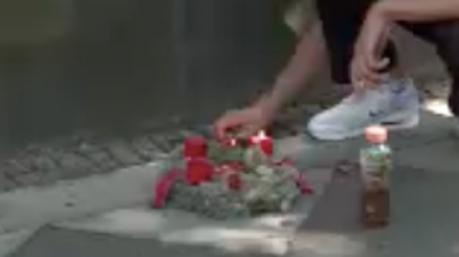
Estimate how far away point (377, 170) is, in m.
3.984
